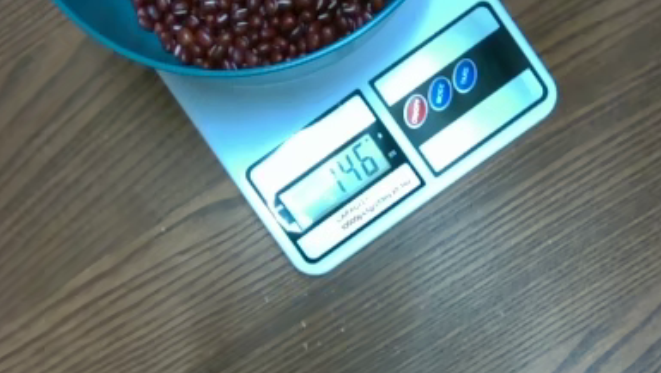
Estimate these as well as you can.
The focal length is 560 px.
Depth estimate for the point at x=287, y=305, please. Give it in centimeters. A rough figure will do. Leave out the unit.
28
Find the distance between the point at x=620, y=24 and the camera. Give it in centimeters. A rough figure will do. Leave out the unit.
29
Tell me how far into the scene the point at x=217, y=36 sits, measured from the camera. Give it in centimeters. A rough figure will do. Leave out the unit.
24
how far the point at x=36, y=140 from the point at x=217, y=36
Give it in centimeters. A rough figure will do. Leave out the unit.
13
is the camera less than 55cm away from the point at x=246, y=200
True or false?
True.
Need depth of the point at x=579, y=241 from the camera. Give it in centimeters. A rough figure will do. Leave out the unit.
28
